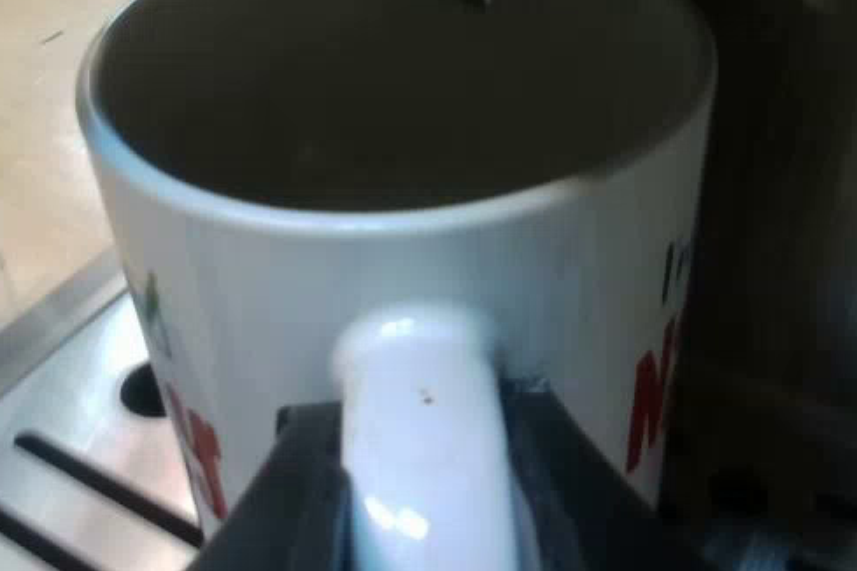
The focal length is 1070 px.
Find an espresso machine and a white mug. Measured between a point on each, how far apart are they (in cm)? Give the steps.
Espresso machine: pixel (833, 240), depth ≈ 18.4 cm
White mug: pixel (474, 244), depth ≈ 11.3 cm
Offset in the image plane ≈ 6.4 cm
Depth offset = 18.4 - 11.3 = 7.1 cm
Straight-line distance = √(offset in the image plane² + depth offset²) = √(6.4² + 7.1²) = 9.6 cm
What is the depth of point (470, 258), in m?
0.114
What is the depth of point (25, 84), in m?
0.439
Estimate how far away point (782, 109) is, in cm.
17.4
